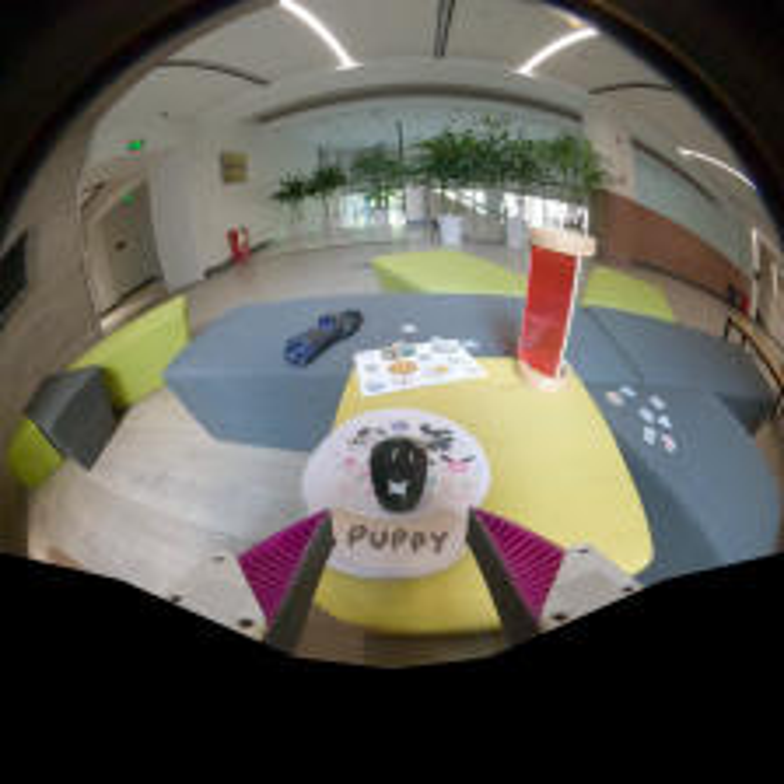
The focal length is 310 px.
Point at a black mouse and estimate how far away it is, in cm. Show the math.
Position in the image: (397, 463)
Endpoints: (399, 439), (399, 509)
Size in pixels = 509 - 439 = 70 px
True size: about 7.6 cm
Distance = focal length * true size / size in pixels = 310 * 7.6 / 70 = 33.7 cm
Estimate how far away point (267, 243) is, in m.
5.346
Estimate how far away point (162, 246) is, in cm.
343.1
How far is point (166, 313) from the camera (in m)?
1.264
